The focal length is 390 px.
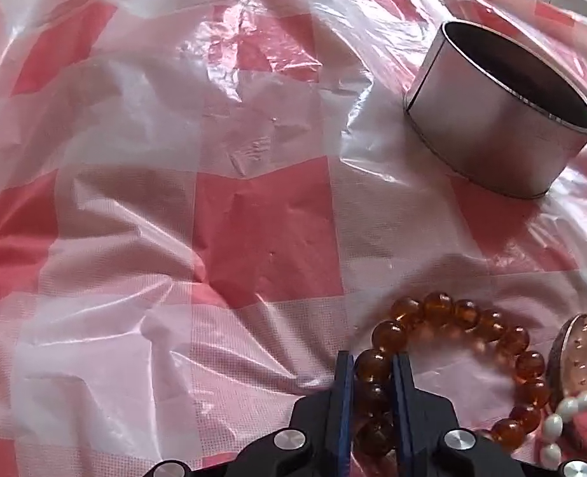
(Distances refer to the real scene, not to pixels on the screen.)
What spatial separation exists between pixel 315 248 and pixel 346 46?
125 mm

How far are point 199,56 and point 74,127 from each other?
65 millimetres

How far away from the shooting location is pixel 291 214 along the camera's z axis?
0.472 feet

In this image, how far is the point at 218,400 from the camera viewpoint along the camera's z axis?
0.331 ft

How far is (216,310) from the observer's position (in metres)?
0.127

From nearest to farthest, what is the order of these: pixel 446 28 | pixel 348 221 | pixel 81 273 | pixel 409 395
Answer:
pixel 409 395 → pixel 81 273 → pixel 348 221 → pixel 446 28

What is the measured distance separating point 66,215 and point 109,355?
58 mm

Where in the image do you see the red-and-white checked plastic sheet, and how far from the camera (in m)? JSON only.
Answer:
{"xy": [116, 208], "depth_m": 0.134}

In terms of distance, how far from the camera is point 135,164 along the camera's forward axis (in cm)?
13.9

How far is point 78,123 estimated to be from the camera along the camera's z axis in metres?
0.139

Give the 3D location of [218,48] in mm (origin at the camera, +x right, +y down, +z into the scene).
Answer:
(-39, -91, 172)

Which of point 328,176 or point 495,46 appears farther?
point 495,46

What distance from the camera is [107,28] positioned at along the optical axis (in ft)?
0.529

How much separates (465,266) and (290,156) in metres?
0.081

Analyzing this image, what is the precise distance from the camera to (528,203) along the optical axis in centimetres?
16.7

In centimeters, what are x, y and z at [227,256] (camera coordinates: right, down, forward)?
(-2.4, 0.6, 13.9)

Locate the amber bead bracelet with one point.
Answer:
(465, 316)

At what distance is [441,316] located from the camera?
12.4 centimetres

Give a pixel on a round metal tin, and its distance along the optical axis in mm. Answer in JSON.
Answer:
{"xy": [497, 106], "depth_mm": 144}

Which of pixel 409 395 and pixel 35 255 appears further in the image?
pixel 35 255
